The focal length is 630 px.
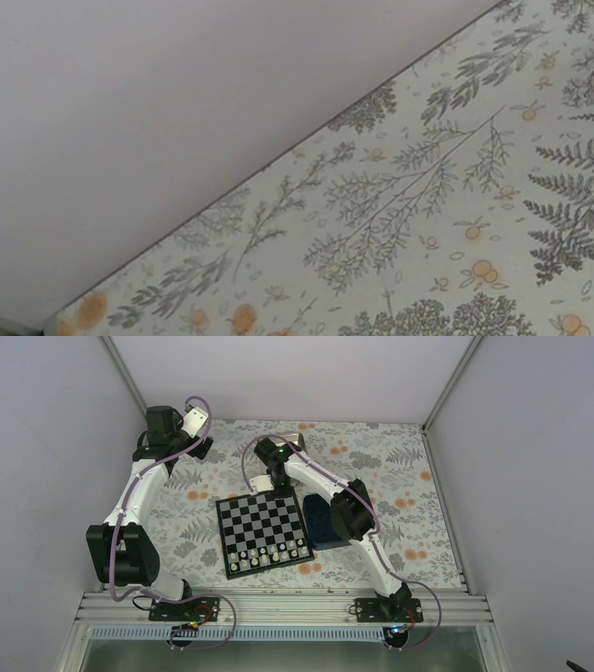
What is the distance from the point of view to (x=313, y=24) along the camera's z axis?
16.87 inches

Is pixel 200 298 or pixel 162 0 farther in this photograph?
pixel 200 298

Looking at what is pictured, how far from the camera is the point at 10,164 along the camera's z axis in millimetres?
424

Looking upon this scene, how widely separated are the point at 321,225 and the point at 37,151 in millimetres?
192

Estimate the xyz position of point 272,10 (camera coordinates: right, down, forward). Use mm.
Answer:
(-15, -101, 409)

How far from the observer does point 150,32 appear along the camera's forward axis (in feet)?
1.29

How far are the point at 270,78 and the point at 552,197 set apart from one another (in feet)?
0.68

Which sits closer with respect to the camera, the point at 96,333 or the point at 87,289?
the point at 96,333

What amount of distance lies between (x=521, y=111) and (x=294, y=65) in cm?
15.9

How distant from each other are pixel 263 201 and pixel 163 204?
0.08 m

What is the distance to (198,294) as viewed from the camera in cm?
45.1

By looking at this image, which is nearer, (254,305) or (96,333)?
(254,305)

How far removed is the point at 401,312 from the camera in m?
0.37

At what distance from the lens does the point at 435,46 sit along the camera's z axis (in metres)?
0.48

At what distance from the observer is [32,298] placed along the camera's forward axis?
51.3 cm

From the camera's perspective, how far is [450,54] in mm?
449

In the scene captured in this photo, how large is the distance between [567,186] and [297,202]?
0.18 m

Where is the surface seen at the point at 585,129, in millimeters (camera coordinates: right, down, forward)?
(178, -24, 369)

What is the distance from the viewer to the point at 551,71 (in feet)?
1.32

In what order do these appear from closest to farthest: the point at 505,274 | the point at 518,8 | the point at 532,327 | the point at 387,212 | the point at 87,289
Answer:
the point at 532,327 → the point at 505,274 → the point at 387,212 → the point at 518,8 → the point at 87,289

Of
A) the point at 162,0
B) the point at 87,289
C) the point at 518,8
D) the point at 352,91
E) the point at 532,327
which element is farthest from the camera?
the point at 87,289

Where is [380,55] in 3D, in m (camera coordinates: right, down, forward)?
(0.063, -0.084, 0.466)

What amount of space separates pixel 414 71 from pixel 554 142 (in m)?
0.12
